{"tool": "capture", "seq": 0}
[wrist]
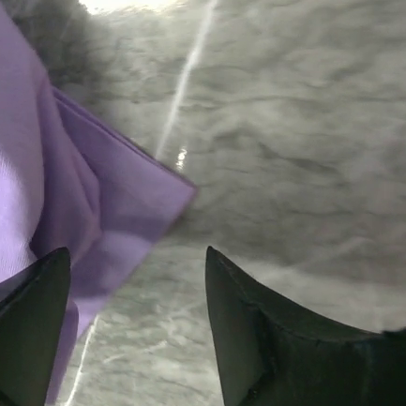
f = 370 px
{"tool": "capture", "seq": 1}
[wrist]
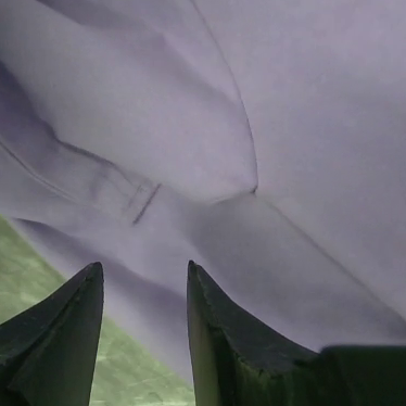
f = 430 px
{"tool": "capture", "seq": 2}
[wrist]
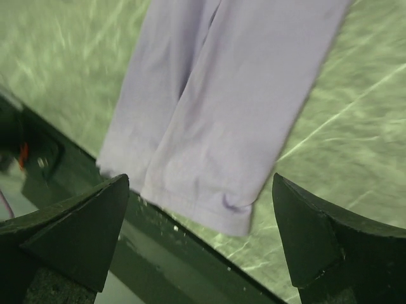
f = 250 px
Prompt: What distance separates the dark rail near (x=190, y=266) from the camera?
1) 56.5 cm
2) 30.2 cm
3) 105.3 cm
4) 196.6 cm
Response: 2

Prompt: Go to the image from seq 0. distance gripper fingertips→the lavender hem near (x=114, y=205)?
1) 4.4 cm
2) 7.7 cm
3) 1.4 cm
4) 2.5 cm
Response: 4

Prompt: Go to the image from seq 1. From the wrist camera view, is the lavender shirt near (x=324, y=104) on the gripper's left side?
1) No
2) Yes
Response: 1

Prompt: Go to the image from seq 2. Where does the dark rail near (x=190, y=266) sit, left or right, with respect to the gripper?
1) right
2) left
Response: 2

